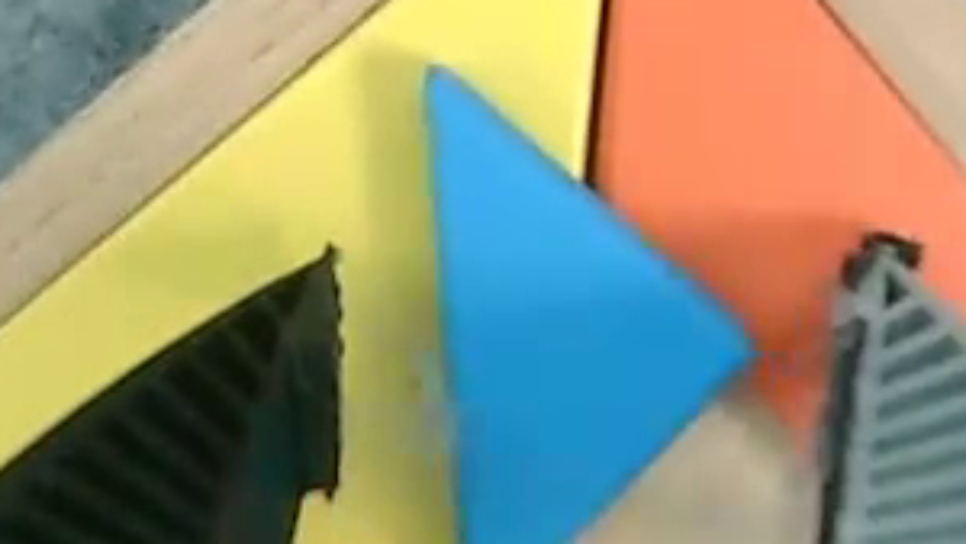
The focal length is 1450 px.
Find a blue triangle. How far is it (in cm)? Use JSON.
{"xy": [587, 349], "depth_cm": 12.3}
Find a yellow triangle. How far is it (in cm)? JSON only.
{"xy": [323, 172], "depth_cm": 13.1}
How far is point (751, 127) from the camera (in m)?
0.128
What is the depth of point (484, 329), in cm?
12.4
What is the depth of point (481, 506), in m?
0.125
